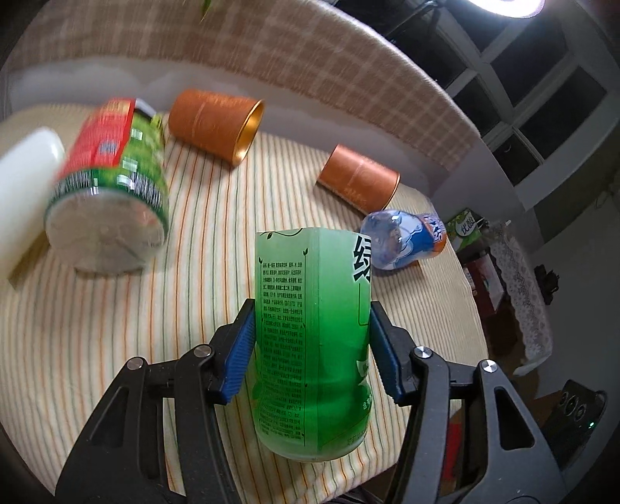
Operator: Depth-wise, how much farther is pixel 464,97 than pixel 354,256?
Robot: 95.5 cm
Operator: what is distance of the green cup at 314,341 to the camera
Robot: 9.1 cm
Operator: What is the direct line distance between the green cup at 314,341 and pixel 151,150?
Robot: 13.9 cm
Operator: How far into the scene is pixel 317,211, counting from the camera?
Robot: 26.9 cm
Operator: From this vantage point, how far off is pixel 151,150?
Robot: 11.3 cm
